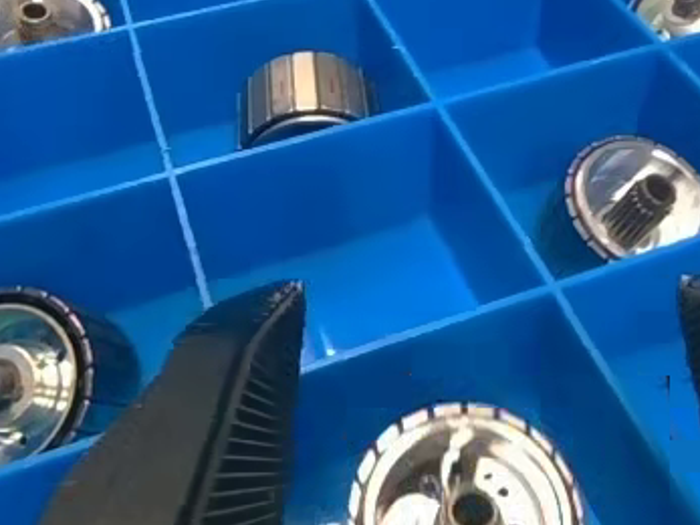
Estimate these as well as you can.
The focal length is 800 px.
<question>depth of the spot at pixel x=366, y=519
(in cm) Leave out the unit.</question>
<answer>12.4</answer>
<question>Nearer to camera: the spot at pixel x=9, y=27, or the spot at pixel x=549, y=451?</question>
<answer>spot at pixel x=549, y=451</answer>
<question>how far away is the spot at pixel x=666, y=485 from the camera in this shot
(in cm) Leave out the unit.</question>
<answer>11.8</answer>
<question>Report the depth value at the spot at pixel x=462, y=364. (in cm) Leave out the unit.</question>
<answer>14.0</answer>
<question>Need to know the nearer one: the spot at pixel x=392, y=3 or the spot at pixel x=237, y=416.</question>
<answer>spot at pixel x=237, y=416</answer>
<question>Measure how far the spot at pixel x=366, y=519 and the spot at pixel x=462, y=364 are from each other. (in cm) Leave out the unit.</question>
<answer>3.2</answer>
